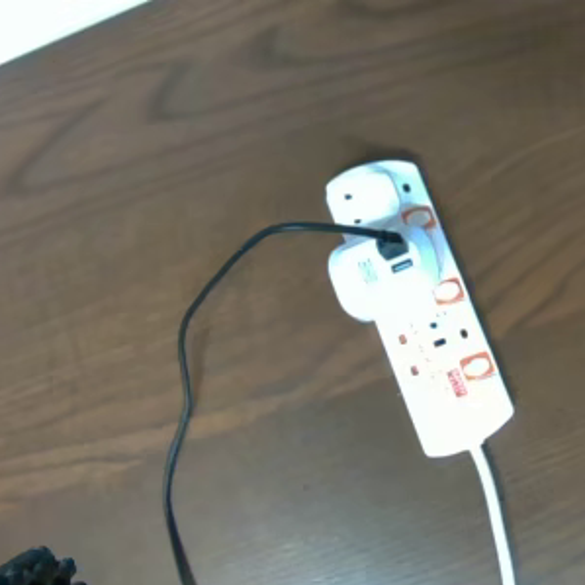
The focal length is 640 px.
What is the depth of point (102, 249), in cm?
49.3
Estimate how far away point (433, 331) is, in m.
0.42
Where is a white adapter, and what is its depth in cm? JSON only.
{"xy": [402, 292], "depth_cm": 40.2}
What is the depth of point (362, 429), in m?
0.45
